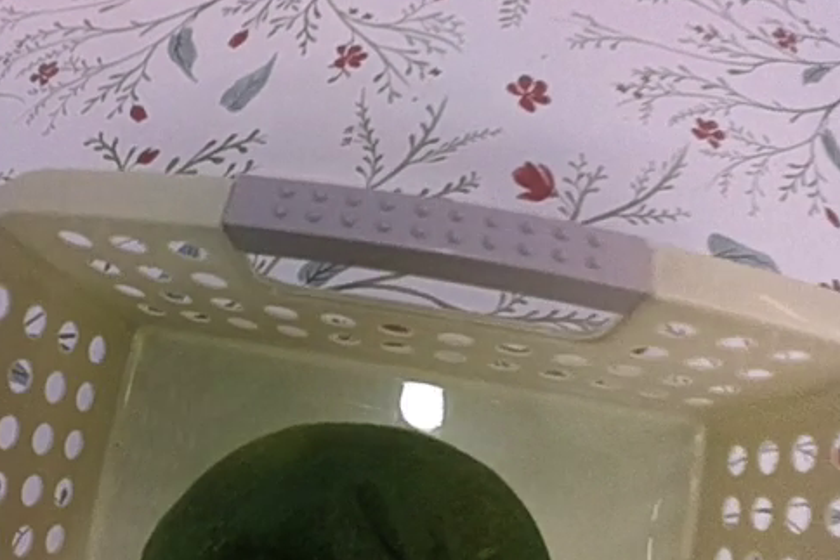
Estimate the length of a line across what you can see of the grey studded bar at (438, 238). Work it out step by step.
True size: about 1.5 cm
Edge pixels: (433, 276), (445, 200)
Apparent size = sqrt((445 - 433)^2 + (276 - 200)^2) = 77 px
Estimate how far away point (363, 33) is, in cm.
21.4
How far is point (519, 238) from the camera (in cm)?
10.1
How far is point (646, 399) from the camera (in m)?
0.158
